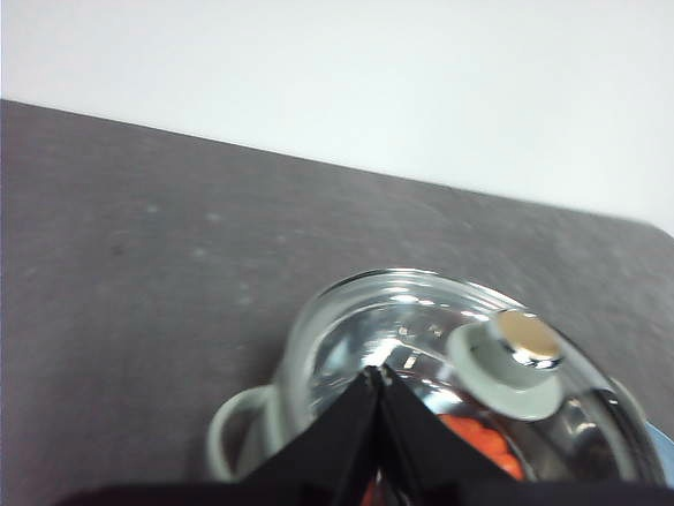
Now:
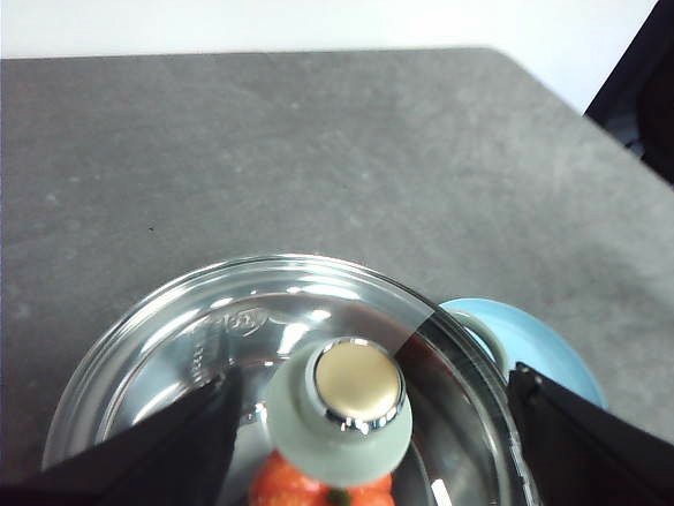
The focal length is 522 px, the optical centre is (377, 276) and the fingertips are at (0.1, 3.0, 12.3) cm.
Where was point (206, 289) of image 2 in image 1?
[395, 287]
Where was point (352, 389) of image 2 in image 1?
[523, 337]
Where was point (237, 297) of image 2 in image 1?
[420, 301]
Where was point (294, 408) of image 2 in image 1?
[470, 354]
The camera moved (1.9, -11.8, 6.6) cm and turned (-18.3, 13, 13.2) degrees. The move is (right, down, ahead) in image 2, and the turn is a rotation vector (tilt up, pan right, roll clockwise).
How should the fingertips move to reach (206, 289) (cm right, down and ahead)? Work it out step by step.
In image 1: (395, 287)
Lens distortion: small
Without the rotation = (395, 287) rotated by (18.3, -13, -13.2) degrees = (255, 124)
Disparity in y = 124 - 289 = -165 px
Pixels from centre = 124 - 276 = -152 px
Depth = (focal length * move down - pixels from centre * move ahead) / disparity = (522 * (-11.8) - (-152) * 6.6) / (-165) = (-6159.6 - (-1003.2)) / (-165) = -5156.4 / (-165) = 31.3 cm
Right of the camera = (x - centre x) * depth / focal length = (206 - 377) * 31.3 / 522 = -10.3 cm
Down from the camera = (y - centre y) * depth / focal length = (289 - 276) * 31.3 / 522 = 0.8 cm
Offset = (right, down, depth) - fingertips = (-10.3, 0.8, 31.3) - (0.1, 3.0, 12.3) = (-10.4, -2.2, 19.0) cm
If I closed now, would that point be between the fingertips? no
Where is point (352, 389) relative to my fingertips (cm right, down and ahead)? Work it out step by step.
In image 1: (523, 337)
Lens distortion: small
Without the rotation = (523, 337) rotated by (18.3, -13, -13.2) degrees = (393, 149)
Disparity in y = 149 - 389 = -240 px
Pixels from centre = 149 - 276 = -127 px
Depth = (focal length * move down - pixels from centre * move ahead) / disparity = (522 * (-11.8) - (-127) * 6.6) / (-240) = (-6159.6 - (-838.2)) / (-240) = -5321.4 / (-240) = 22.2 cm
Right of the camera = (x - centre x) * depth / focal length = (352 - 377) * 22.2 / 522 = -1.1 cm
Down from the camera = (y - centre y) * depth / focal length = (389 - 276) * 22.2 / 522 = 4.8 cm
Offset = (right, down, depth) - fingertips = (-1.1, 4.8, 22.2) - (0.1, 3.0, 12.3) = (-1.2, 1.8, 9.9) cm
If I closed now, would that point be between the fingertips? no
